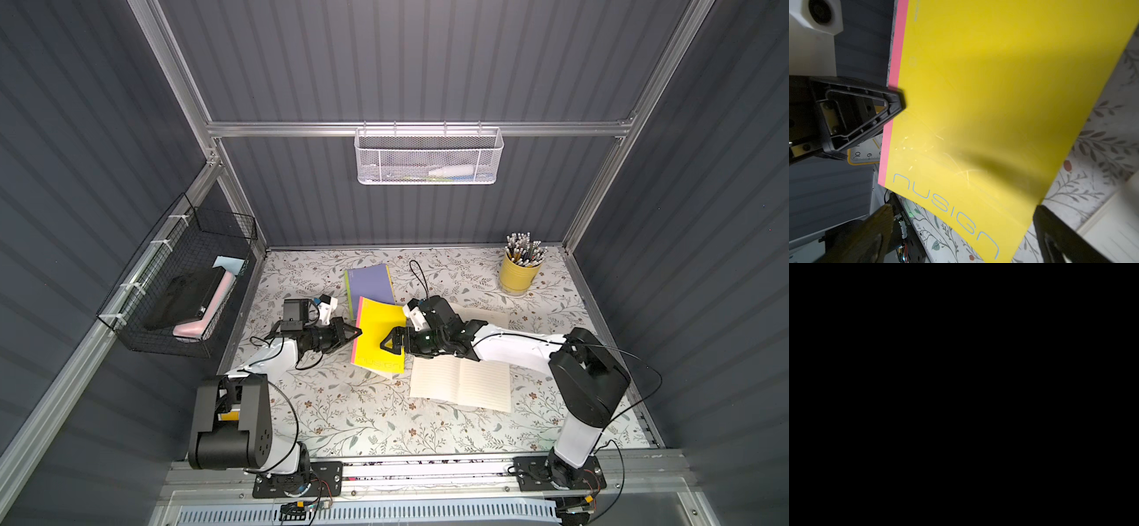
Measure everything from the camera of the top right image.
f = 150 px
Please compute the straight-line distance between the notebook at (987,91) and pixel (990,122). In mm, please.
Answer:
20
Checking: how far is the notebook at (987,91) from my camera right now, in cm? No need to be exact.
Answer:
10
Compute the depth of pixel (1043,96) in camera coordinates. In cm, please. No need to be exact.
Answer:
8
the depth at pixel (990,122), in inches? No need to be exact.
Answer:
4
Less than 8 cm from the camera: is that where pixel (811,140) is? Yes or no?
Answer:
no
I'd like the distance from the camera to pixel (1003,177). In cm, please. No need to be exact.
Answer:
11
